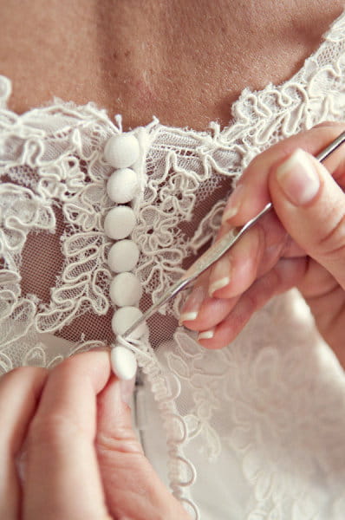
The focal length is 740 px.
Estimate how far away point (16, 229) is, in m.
0.231
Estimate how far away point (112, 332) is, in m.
0.253
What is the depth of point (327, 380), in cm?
27.7
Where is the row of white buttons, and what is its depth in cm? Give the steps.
Pixel: (123, 248)
Opposite edges: (121, 133), (125, 378)
Span in the image = √((125 - 121)² + (378 - 133)²) = 245 px
True span ≈ 8.0 cm
Distance from the camera = focal length · true span / span in the image = 740 · 8.0 / 245 = 24.2 cm
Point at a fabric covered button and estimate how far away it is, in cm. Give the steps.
Pixel: (121, 150)
Opposite edges: (108, 162), (136, 138)
Span in the image = √((136 - 108)² + (162 - 138)²) = 37 px
True span ≈ 1.2 cm
Distance from the camera = focal length · true span / span in the image = 740 · 1.2 / 37 = 24.0 cm
